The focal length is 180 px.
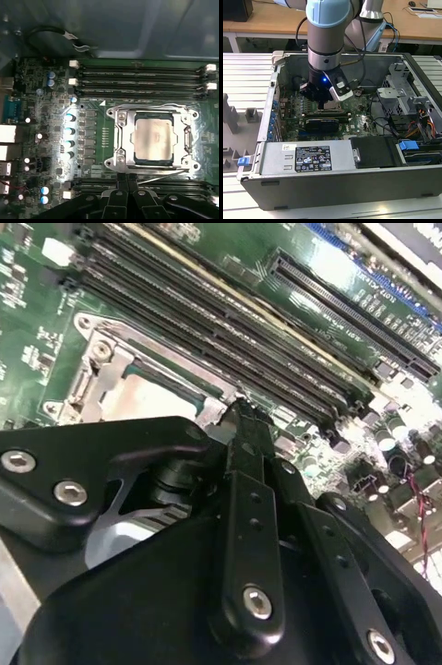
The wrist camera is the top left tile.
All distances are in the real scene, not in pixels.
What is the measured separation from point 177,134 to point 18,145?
168mm

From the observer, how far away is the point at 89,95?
20.2cm

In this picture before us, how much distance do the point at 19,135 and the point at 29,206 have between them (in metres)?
0.078

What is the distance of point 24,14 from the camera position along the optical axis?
14.3cm

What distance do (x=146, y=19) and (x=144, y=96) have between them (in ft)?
0.274

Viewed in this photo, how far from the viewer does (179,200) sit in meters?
0.104

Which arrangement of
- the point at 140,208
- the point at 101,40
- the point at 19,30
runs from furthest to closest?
the point at 101,40, the point at 19,30, the point at 140,208

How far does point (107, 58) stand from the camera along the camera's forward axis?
0.212 m

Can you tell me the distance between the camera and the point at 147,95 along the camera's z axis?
0.203 m

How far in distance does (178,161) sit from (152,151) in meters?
0.030

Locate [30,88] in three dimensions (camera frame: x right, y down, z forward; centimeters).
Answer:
(-9.1, -2.4, 20.9)

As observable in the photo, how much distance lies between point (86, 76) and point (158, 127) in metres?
0.097

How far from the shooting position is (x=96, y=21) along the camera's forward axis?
0.151 meters

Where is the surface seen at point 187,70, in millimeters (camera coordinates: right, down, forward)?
(89, -45, 204)

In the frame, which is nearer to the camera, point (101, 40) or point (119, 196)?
point (119, 196)

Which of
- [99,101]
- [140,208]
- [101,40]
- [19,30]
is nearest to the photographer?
[140,208]

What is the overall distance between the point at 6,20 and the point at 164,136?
0.582 feet

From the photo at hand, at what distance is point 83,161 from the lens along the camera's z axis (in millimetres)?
195

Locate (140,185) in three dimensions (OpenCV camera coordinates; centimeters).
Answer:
(3.3, 8.0, 18.9)

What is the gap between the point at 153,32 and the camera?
15.9 centimetres

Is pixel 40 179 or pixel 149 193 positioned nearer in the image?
pixel 149 193

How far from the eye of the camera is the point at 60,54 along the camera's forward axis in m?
0.207
